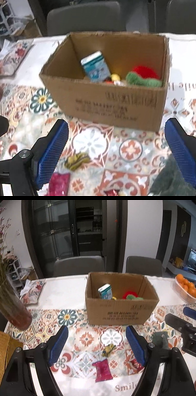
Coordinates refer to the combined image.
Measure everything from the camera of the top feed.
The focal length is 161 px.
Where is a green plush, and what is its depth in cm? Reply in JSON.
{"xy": [143, 80], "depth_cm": 33.2}
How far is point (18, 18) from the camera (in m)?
1.46
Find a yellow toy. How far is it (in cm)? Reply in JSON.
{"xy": [76, 160], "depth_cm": 28.2}
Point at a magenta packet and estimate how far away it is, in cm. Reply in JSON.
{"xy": [58, 186], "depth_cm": 24.8}
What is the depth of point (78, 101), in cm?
30.4
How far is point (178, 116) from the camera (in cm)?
34.5
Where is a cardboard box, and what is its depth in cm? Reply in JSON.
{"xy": [113, 99], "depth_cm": 26.2}
